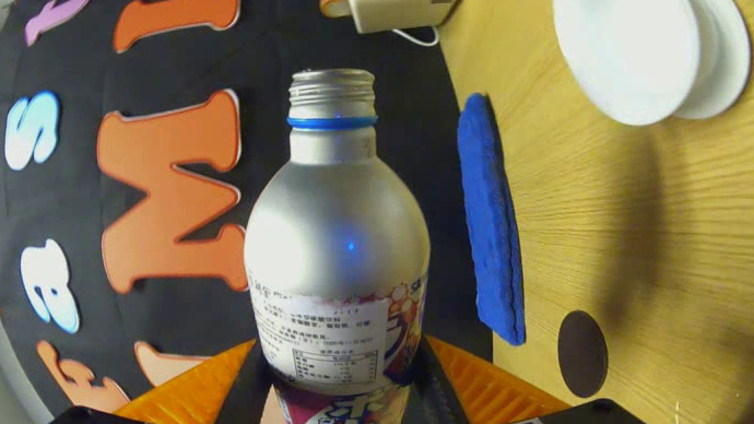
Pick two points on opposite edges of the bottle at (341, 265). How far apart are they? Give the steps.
Actual span: about 5.6 cm
Opposite edges: (245, 265), (427, 265)
Span in pixels = 427 - 245 = 182 px
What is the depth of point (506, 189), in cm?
35.8
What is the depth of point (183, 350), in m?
0.501
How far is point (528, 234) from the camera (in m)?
0.325
